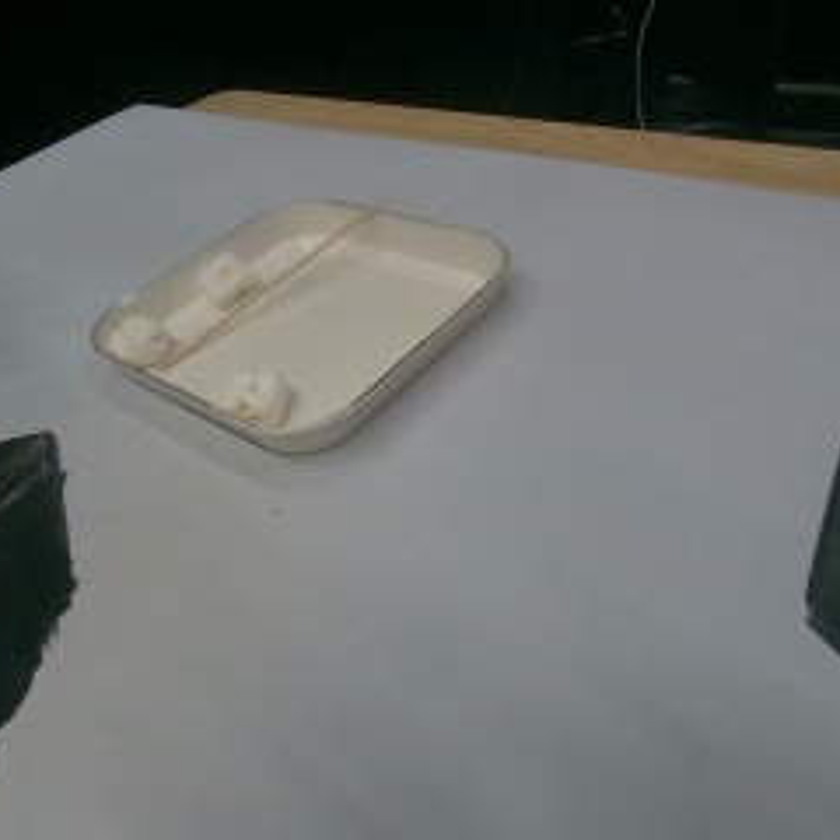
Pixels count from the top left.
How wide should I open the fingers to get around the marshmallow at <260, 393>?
Approx. 24 mm
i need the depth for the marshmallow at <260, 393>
Approx. 291 mm
